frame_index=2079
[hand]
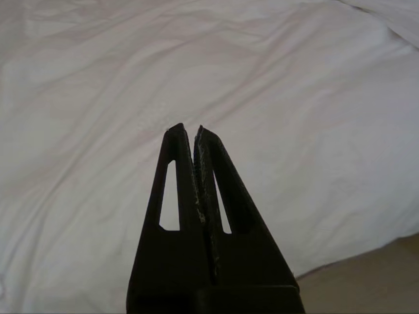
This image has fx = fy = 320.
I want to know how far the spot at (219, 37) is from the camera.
63.5 cm.
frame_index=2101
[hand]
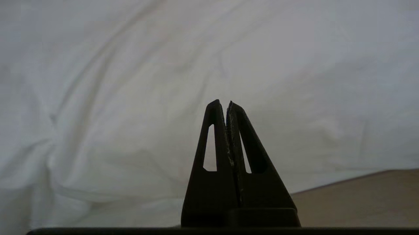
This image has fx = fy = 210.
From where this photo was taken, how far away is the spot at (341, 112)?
24.1 cm.
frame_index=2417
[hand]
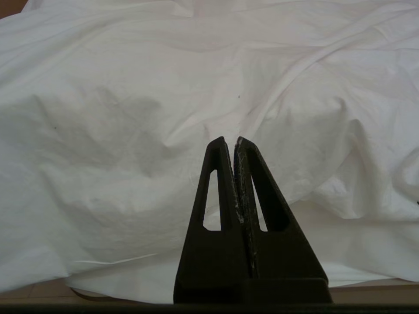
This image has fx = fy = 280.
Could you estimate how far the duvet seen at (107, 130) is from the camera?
31.8 cm.
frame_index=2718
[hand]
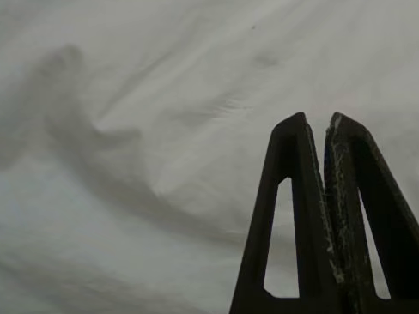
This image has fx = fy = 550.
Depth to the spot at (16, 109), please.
33.5 cm.
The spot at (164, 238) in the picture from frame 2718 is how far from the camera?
32.4 cm.
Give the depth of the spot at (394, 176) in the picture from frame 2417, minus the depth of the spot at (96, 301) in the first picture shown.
-11.2 cm.
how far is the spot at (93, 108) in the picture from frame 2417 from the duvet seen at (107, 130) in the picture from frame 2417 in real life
2.9 cm.
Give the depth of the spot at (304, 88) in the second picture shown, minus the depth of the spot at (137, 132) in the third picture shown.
-7.3 cm.
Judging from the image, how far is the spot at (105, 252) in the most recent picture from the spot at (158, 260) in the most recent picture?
3.2 cm.
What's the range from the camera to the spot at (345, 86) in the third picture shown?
28.5 cm.
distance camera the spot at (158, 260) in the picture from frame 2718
32.7 cm.
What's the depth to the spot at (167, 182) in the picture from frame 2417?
31.4 cm.
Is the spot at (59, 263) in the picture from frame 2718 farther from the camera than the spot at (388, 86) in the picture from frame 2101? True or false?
True.
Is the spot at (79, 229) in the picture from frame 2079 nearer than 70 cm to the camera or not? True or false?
True.
